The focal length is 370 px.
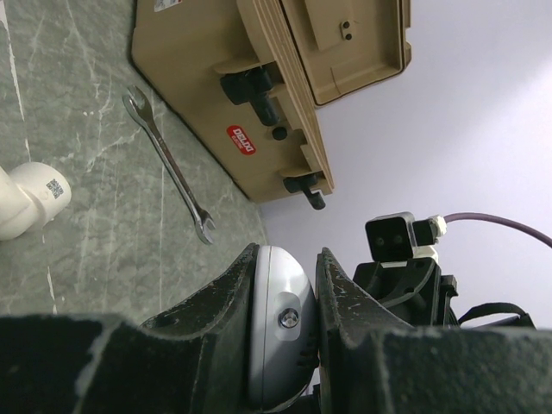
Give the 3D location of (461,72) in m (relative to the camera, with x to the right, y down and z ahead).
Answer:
(0.417, -0.303, 0.804)

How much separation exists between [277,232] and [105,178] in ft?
1.766

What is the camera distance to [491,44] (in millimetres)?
791

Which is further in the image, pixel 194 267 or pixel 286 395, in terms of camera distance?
pixel 194 267

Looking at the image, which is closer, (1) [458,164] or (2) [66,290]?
(2) [66,290]

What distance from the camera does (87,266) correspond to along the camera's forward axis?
31.2 cm

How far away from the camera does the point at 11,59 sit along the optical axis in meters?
0.301

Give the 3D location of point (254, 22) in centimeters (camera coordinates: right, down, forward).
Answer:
(-2.4, -20.4, 41.6)

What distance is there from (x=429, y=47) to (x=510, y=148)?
29.3cm

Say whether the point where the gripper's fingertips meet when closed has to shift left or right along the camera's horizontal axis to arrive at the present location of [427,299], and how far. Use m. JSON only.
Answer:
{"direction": "right", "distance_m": 0.104}

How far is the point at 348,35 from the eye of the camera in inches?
29.55

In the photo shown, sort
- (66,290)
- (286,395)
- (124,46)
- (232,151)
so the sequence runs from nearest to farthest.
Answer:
(286,395), (66,290), (124,46), (232,151)

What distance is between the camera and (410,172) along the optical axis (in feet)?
2.667

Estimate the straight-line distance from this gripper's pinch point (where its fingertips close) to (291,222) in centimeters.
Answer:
71.8

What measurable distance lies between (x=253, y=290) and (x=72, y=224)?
0.252 meters

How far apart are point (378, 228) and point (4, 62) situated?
1.067 ft

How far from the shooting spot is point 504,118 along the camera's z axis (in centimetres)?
77.6

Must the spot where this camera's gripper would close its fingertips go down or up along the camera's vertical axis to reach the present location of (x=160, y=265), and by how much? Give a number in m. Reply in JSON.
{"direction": "down", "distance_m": 0.044}

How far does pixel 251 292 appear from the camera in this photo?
10.9 centimetres

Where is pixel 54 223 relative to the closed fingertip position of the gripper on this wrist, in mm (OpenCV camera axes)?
(-172, -6, 144)

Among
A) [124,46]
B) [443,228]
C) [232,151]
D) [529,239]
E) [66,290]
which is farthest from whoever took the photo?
[529,239]

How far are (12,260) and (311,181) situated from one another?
0.491 m

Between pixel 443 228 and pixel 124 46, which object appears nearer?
pixel 443 228

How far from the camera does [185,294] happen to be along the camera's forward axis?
442 millimetres

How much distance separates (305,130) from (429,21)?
1.674ft

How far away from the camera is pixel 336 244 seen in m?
0.836

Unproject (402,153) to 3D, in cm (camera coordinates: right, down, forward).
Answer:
(28.6, -12.2, 82.1)
